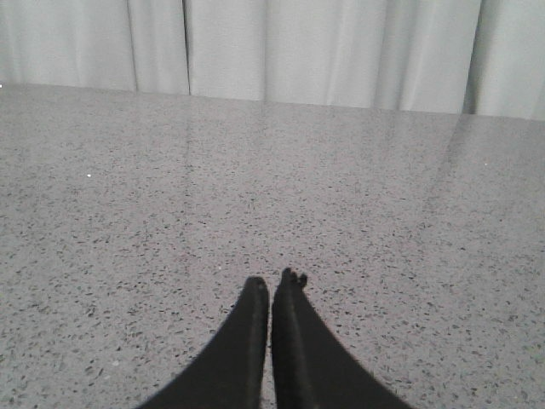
The photo places pixel (50, 304) at a depth of 216 mm.
The depth of pixel (82, 326) is 205 mm.
Seen from the camera, pixel (227, 49) lies at a depth of 547 mm.
